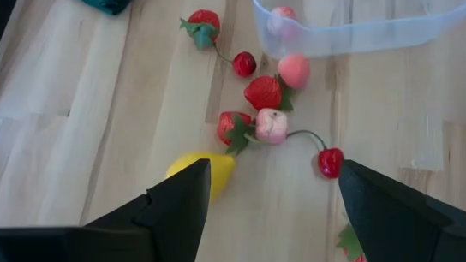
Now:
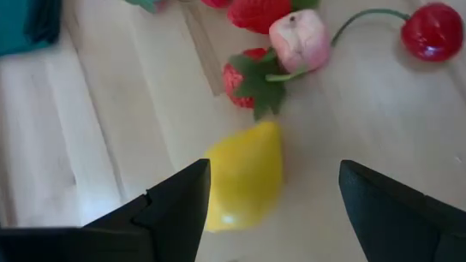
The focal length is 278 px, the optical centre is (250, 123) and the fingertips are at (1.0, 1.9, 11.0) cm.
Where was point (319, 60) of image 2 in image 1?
[275, 141]
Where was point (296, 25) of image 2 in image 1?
[275, 118]
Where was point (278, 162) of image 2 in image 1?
[224, 182]
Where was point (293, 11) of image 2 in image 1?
[277, 109]
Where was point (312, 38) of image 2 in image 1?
[279, 129]
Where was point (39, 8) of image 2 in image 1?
out of view
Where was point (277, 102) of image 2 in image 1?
[240, 149]
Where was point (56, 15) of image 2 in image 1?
out of view
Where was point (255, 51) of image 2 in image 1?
[247, 117]
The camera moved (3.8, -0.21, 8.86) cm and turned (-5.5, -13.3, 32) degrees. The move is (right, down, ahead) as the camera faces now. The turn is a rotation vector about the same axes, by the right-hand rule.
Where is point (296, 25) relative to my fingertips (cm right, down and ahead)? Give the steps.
In image 1: (275, 118)
Lens distortion: small
Corrected for the turn = (275, 118) rotated by (5.5, 13.3, -32) degrees = (325, 60)
Parallax in y = 60 - 25 = 35 px
Pixels from centre = 60 - 123 = -63 px
Depth = (focal length × move down - pixels from centre × move ahead) / parallax = (278 × (-0.21) - (-63) × 8.86) / 35 = (-58.38 - (-558.18)) / 35 = 499.8 / 35 = 14.3 cm
Right of the camera = (x - centre x) × depth / focal length = (296 - 250) × 14.3 / 278 = 2.4 cm
Down from the camera = (y - centre y) × depth / focal length = (25 - 123) × 14.3 / 278 = -5.0 cm
From the fingertips = (right, down, depth) - fingertips = (2.4, -5.0, 14.3) - (1.0, 1.9, 11.0) = (1.4, -6.9, 3.3) cm
Between the fingers? no
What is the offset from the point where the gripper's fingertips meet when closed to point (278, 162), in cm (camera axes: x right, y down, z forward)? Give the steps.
In image 1: (224, 182)
Lens distortion: small
Corrected for the turn = (224, 182) rotated by (5.5, 13.3, -32) degrees = (314, 144)
Parallax in x = 314 - 278 = 36 px
Pixels from centre = 314 - 250 = 64 px
Depth = (focal length × move right - pixels from centre × move ahead) / parallax = (278 × 3.8 - 64 × 8.86) / 36 = (1056.4 - 567.04) / 36 = 489.36 / 36 = 13.6 cm
Right of the camera = (x - centre x) × depth / focal length = (278 - 250) × 13.6 / 278 = 1.4 cm
Down from the camera = (y - centre y) × depth / focal length = (162 - 123) × 13.6 / 278 = 1.9 cm
From the fingertips = (right, down, depth) - fingertips = (1.4, 1.9, 13.6) - (1.0, 1.9, 11.0) = (0.4, 0.0, 2.6) cm
Between the fingers? no
